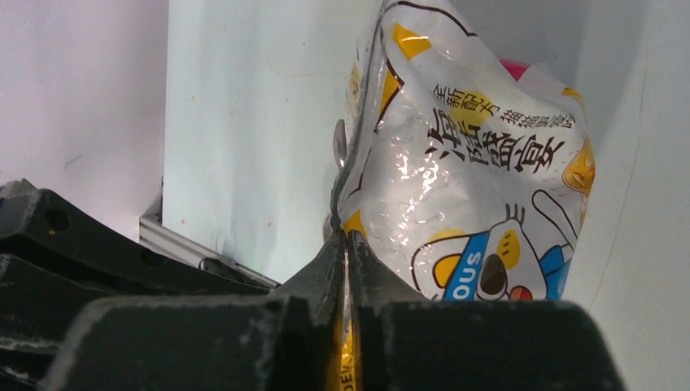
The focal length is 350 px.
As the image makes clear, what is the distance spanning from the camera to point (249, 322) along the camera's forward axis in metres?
0.033

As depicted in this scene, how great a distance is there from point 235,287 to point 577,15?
35.3 centimetres

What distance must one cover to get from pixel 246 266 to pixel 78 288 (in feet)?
1.558

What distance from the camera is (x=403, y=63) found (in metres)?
0.147

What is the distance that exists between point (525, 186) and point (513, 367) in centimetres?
19.9

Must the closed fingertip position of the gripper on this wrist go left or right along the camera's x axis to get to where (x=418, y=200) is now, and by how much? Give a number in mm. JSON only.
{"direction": "right", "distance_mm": 33}

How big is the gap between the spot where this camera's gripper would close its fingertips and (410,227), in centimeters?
3.3

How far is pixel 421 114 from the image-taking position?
0.149 m

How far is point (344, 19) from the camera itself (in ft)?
1.381

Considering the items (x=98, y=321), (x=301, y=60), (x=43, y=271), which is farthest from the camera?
(x=301, y=60)

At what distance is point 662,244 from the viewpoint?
293mm

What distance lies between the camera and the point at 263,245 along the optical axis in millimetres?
541

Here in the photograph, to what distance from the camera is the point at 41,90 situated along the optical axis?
52.4 cm

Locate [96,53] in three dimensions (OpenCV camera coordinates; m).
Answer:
(-0.412, -0.235, 0.568)

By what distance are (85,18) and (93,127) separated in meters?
0.170

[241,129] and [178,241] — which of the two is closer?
[241,129]

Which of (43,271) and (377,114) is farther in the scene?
(377,114)

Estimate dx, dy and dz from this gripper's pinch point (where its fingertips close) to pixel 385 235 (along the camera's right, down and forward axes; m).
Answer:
(0.018, 0.001, 0.014)

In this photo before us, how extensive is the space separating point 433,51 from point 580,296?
0.300 metres

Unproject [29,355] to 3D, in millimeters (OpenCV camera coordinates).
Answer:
(-90, 45, 98)

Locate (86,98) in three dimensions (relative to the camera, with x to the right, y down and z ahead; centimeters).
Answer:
(-43.2, -16.4, 57.3)

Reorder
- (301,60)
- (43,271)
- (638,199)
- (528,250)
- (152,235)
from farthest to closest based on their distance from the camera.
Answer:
1. (152,235)
2. (301,60)
3. (638,199)
4. (528,250)
5. (43,271)

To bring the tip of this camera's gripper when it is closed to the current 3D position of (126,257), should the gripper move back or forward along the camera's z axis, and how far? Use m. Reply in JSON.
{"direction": "back", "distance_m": 0.025}

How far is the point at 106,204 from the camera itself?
646mm

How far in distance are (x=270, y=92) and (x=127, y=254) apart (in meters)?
0.407

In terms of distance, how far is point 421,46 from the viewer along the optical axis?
0.491 ft

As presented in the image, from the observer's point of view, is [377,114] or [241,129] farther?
[241,129]
